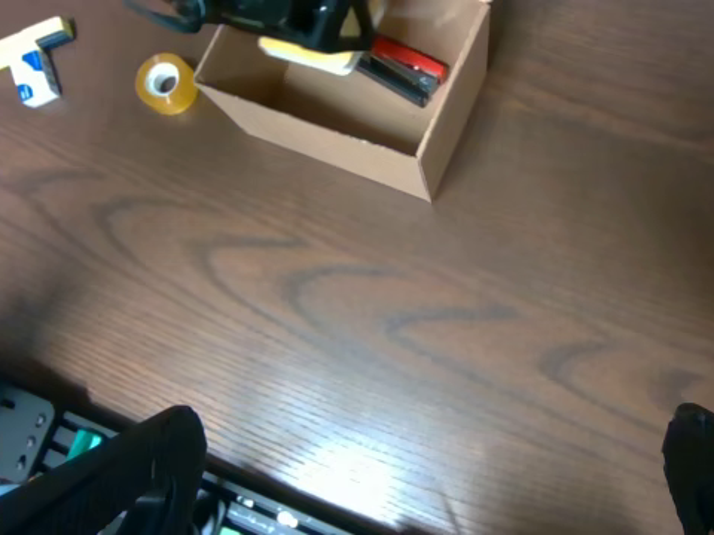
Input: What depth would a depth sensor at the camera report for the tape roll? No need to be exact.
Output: 0.48 m.
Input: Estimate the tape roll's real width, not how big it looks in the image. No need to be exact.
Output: 0.06 m.
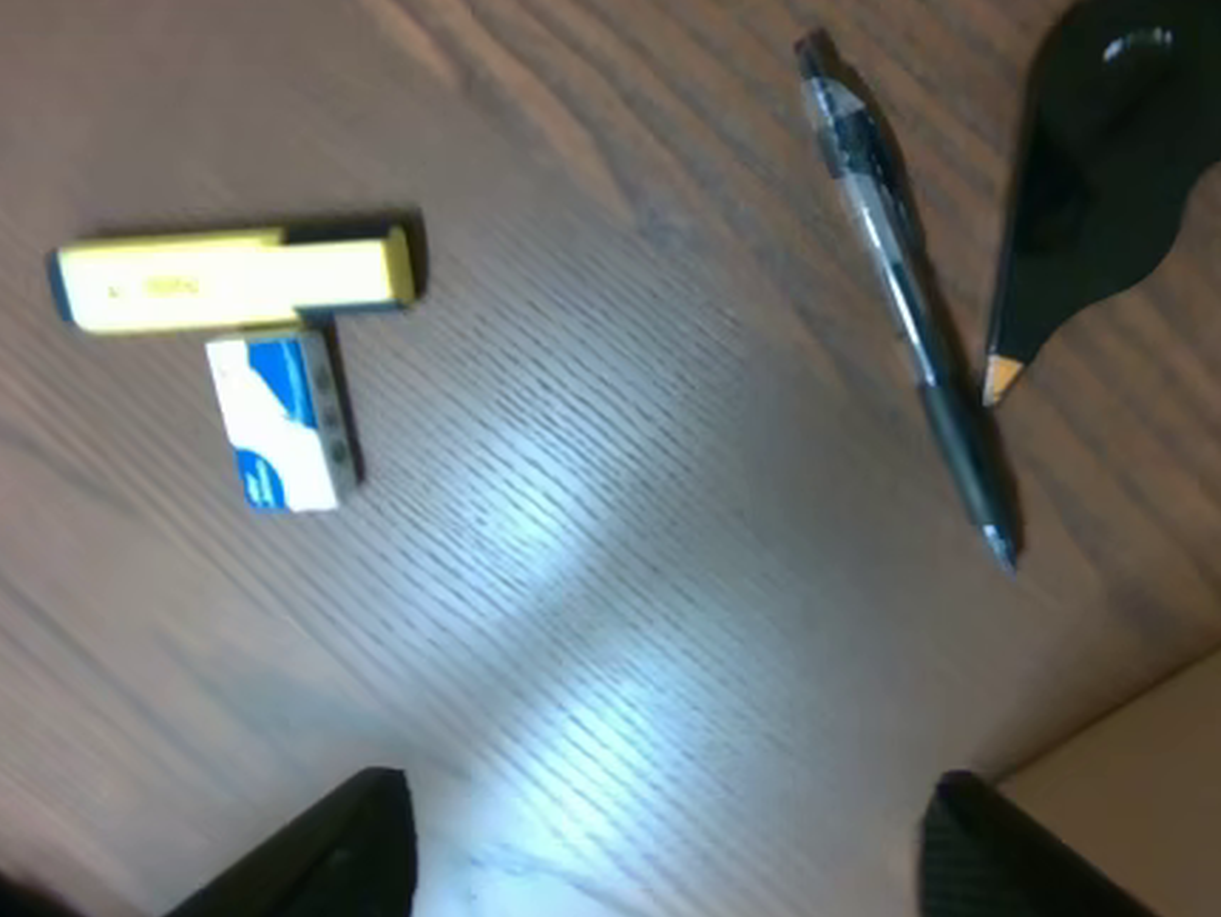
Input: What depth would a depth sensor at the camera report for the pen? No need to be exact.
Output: 0.22 m.
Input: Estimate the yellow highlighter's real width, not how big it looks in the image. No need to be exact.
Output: 0.03 m.
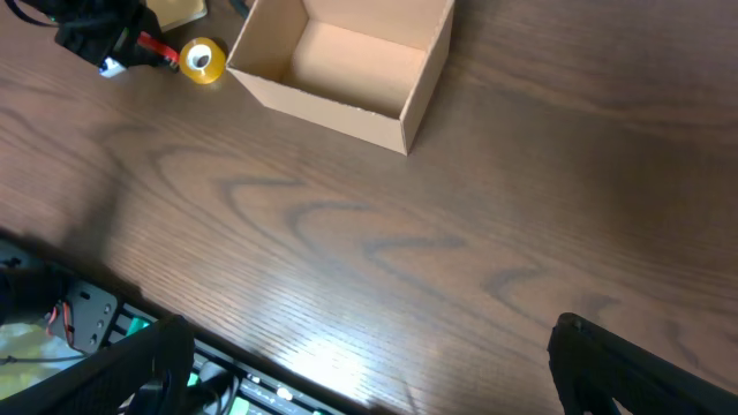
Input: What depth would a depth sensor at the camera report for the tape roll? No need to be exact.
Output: 0.48 m.
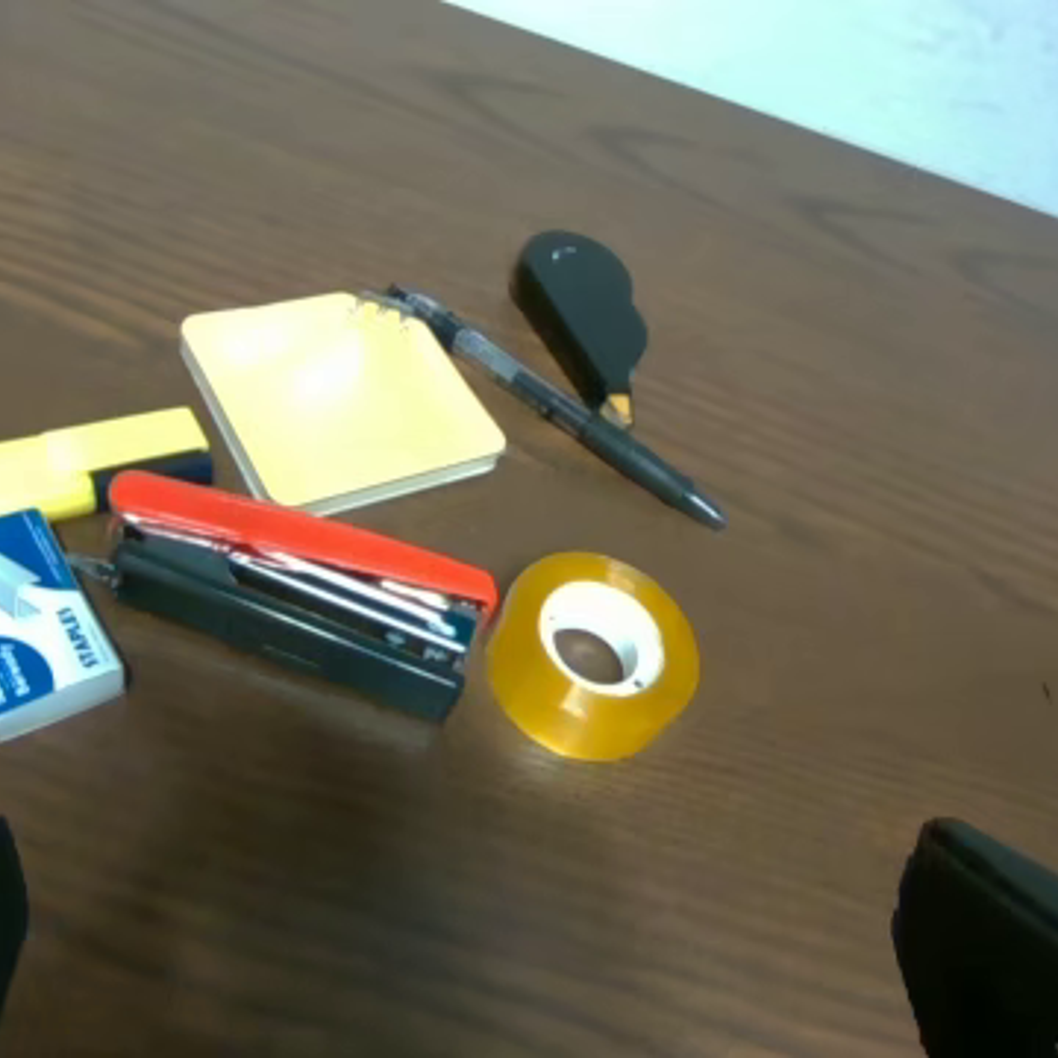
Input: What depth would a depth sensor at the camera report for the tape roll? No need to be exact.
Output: 0.24 m.
